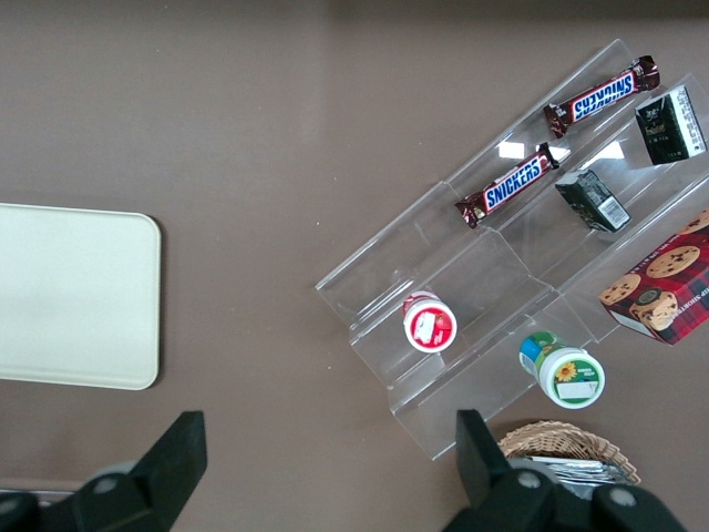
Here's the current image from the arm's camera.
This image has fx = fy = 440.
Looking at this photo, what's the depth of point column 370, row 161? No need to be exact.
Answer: 59 centimetres
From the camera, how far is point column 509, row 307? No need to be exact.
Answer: 60 centimetres
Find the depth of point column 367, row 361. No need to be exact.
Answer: 56 centimetres
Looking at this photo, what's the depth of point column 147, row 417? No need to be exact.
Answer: 66 centimetres
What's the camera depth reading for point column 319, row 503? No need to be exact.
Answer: 66 centimetres
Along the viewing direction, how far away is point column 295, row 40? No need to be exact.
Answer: 58 centimetres
